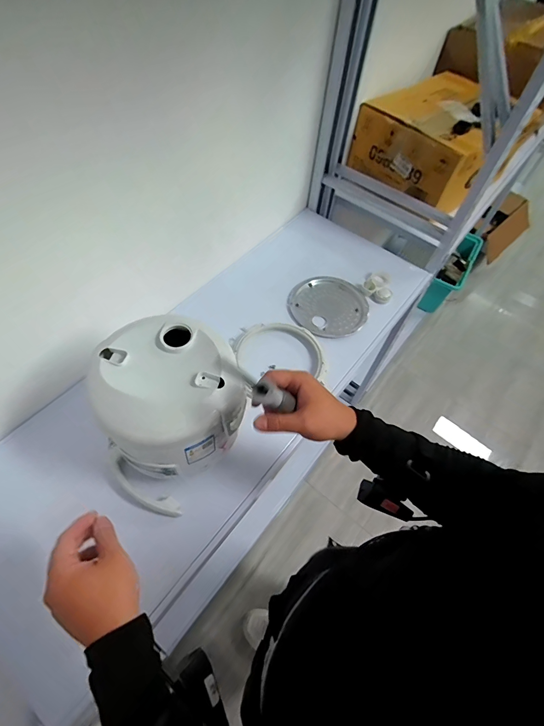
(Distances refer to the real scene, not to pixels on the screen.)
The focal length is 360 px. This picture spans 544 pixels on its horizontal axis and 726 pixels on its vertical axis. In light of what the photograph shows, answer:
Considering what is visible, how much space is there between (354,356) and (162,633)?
1208 millimetres

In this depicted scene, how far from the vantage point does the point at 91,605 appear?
359 millimetres

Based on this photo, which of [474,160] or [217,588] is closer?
[474,160]

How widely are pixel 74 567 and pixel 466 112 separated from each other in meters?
1.468

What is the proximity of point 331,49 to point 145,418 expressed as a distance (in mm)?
876

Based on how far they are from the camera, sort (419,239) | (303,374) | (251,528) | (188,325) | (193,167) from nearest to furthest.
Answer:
(303,374) → (188,325) → (193,167) → (419,239) → (251,528)

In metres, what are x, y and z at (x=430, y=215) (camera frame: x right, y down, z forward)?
(0.409, -0.382, 0.933)

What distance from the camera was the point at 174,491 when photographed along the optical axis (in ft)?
2.043

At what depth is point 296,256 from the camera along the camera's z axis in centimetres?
111.8

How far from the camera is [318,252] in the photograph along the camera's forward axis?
3.607 ft

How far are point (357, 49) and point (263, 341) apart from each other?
0.699 m

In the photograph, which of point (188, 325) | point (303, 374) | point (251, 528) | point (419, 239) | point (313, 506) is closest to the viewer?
point (303, 374)

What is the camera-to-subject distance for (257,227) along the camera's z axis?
105.9cm

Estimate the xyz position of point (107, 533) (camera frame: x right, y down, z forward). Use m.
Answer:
(-0.190, 0.196, 0.416)

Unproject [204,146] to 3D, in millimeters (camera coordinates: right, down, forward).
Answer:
(-162, -515, 860)

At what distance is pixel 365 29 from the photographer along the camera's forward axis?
0.791 metres

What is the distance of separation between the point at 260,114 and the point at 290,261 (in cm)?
40.0

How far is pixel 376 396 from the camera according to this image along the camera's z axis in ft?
6.835

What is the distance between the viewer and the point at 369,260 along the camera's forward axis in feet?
3.477

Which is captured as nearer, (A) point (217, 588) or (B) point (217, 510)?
(B) point (217, 510)

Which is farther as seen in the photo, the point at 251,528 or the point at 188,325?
the point at 251,528

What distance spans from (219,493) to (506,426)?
72.10 inches

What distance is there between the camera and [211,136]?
2.779 ft
